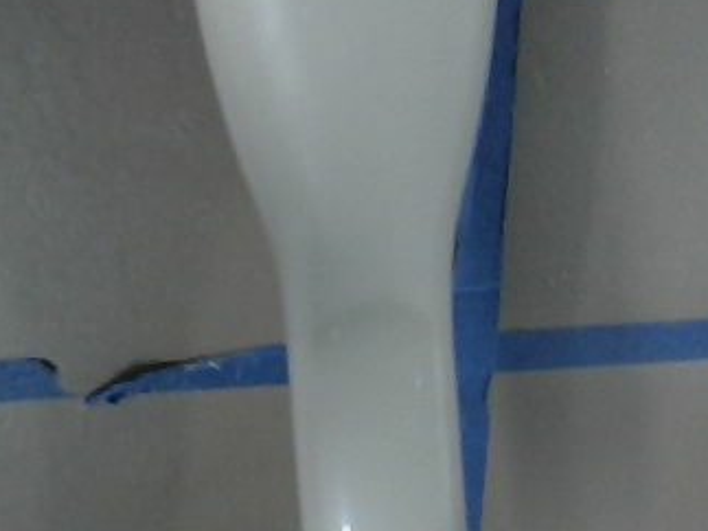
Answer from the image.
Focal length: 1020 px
Tell me how far into the scene the point at (101, 185) sits, measured from the camera. Report lengths in centimeters. Roughly is fine. Format: JSON -> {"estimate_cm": 18}
Tell me how far into the scene the point at (693, 264) sits, measured from the camera. Report lengths in centimeters. Roughly is fine. Format: JSON -> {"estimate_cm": 21}
Tell me how far into the scene the point at (349, 332) sits, measured from the camera. Report lengths in centimeters. Roughly is fine. Format: JSON -> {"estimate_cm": 14}
